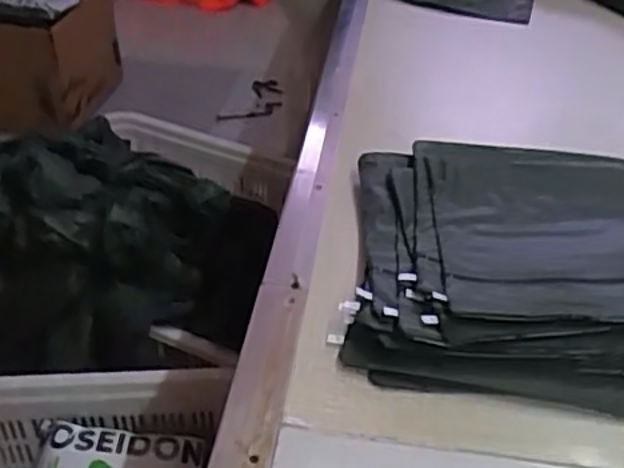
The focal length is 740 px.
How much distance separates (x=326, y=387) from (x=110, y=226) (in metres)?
0.70

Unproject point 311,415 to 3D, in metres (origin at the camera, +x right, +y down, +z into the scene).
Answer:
(-0.001, 0.152, 0.627)

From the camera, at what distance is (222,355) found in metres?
1.22

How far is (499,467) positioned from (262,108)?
2002mm

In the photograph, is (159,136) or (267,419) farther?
(159,136)

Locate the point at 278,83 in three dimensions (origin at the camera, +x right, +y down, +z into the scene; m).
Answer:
(-0.114, -0.505, 2.481)

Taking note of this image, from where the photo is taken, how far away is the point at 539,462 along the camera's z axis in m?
0.60

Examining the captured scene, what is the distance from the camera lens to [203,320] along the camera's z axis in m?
1.22

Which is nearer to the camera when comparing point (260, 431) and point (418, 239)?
point (260, 431)

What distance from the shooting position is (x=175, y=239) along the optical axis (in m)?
1.36

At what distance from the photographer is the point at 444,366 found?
0.65 meters

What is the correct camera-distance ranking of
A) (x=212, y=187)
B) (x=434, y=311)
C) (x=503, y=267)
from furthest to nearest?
(x=212, y=187)
(x=503, y=267)
(x=434, y=311)

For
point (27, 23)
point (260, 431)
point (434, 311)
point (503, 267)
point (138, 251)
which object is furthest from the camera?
point (27, 23)

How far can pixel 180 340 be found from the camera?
124.0cm

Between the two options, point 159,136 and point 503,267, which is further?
point 159,136

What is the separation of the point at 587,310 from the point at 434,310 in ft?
0.44

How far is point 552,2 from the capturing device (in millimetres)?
1373

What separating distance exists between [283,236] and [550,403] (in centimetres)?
84.3

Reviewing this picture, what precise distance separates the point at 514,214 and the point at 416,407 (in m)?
0.30

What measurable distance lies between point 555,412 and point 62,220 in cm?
89.2

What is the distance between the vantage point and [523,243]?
79.3cm

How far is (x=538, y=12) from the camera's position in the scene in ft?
4.36

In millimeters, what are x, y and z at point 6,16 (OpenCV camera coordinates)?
(-888, -631, 2142)
